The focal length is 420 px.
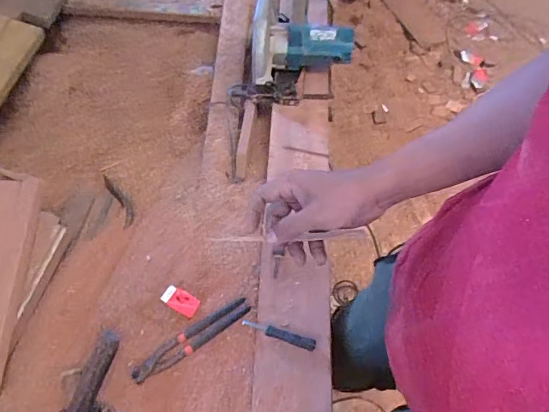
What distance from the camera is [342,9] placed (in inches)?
89.90

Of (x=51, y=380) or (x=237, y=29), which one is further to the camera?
(x=237, y=29)

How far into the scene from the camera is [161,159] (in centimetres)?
113.0

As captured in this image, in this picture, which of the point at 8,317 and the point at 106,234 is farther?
the point at 106,234

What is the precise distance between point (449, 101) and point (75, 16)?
5.494 ft

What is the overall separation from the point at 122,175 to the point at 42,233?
0.306 meters

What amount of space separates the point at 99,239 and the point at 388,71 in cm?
174.9

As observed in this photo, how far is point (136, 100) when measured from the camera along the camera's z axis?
1.264 m

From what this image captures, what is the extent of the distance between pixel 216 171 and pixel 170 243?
0.659 feet

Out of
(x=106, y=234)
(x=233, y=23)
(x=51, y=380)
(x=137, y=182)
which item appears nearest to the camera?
(x=51, y=380)

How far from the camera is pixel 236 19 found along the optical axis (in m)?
1.192

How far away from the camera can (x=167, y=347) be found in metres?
0.707

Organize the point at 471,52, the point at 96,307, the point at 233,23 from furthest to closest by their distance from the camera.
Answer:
the point at 471,52 > the point at 233,23 > the point at 96,307

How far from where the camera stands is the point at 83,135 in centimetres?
117.3

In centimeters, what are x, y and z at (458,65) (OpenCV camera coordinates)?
(93.3, -71.7, 220.7)

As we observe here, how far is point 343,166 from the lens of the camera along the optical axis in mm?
1848

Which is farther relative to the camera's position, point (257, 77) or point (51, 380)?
point (257, 77)

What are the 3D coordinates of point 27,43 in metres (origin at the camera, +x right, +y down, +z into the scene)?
(-0.718, -0.472, 1.175)

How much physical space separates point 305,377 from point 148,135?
822 mm

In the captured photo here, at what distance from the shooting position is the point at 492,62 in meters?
2.288

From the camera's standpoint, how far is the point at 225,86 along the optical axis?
3.506 ft

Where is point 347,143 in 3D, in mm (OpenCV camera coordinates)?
(321, -276, 1886)

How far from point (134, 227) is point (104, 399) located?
0.365 metres
